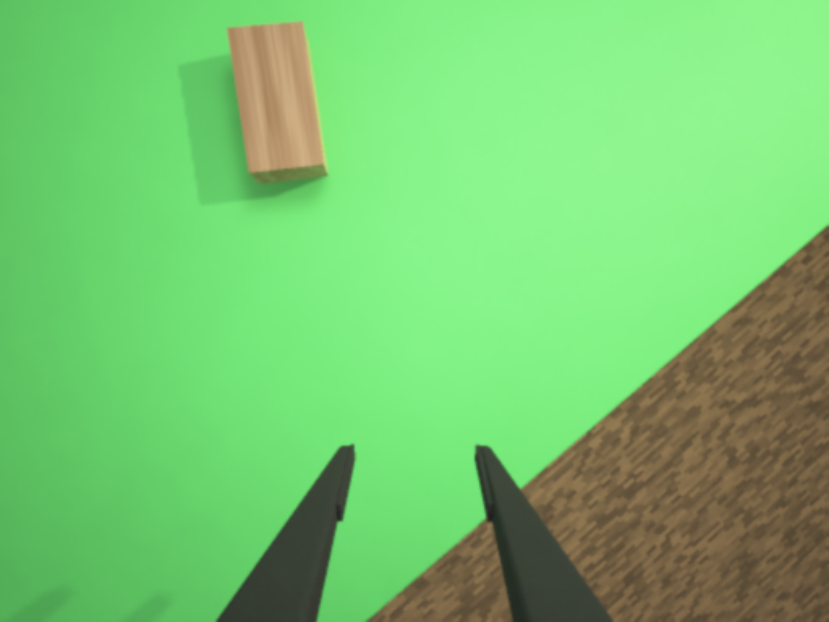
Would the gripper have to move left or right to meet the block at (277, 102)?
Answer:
Left.
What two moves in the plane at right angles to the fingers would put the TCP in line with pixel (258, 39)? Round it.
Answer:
7cm left; 14cm up.
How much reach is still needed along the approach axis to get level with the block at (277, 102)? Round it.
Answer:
10cm.
